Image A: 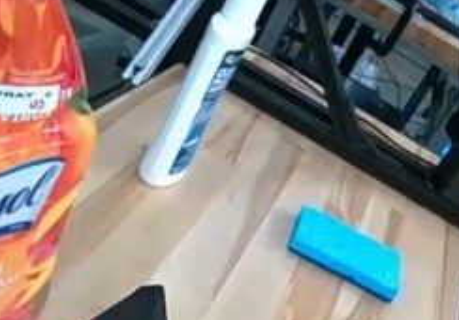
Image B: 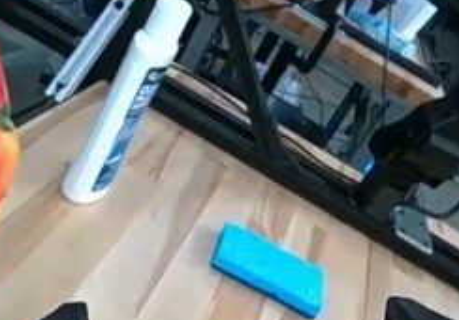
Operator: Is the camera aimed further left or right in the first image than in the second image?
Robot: left
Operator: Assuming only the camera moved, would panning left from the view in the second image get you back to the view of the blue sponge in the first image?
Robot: yes
